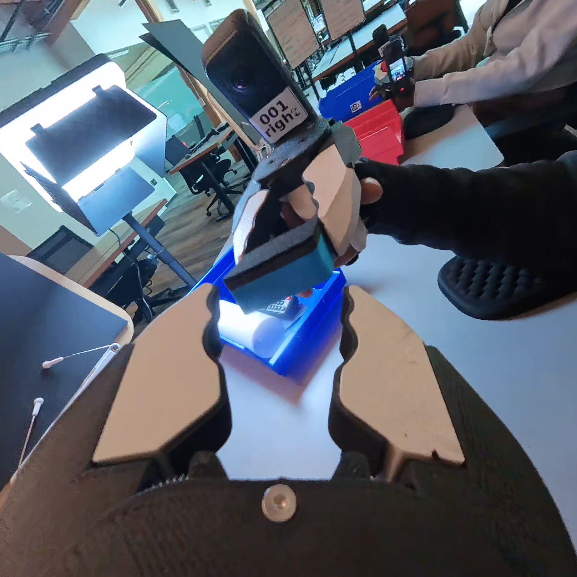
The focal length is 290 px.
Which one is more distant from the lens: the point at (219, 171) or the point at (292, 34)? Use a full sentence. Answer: Between the point at (219, 171) and the point at (292, 34), the more distant from the lens is the point at (219, 171).
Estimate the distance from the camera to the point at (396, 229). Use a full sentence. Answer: Relative to the camera, the point at (396, 229) sits at a depth of 308 millimeters.
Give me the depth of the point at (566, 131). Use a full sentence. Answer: From the viewpoint of this photo, the point at (566, 131) is 845 millimeters away.
